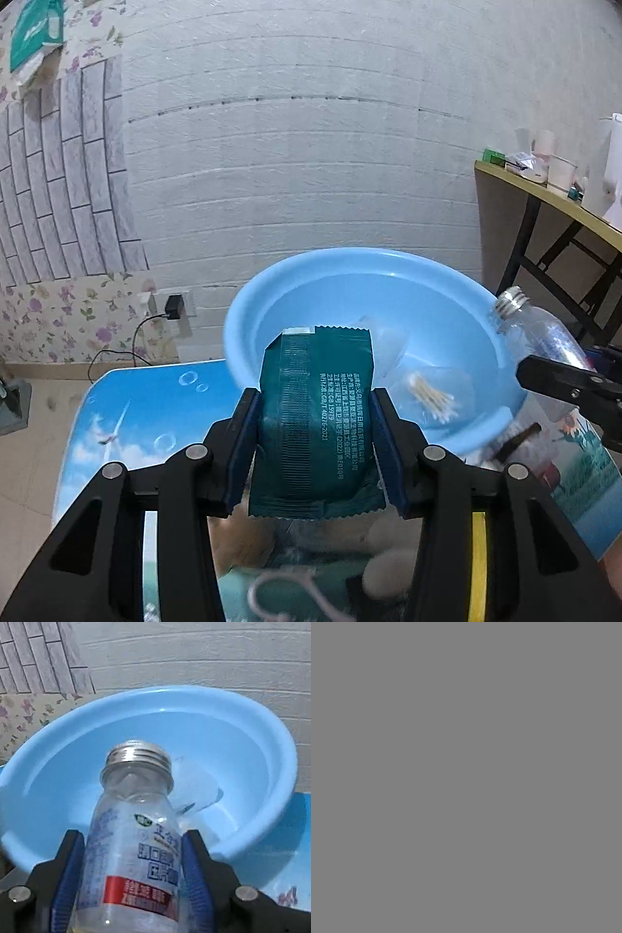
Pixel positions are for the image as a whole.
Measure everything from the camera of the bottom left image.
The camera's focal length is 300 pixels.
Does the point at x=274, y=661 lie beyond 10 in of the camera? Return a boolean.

True

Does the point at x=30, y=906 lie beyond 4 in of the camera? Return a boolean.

False

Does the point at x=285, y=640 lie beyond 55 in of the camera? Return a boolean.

False

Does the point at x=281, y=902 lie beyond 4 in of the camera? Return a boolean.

True

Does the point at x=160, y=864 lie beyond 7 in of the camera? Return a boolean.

False

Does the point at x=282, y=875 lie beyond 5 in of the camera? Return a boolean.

True

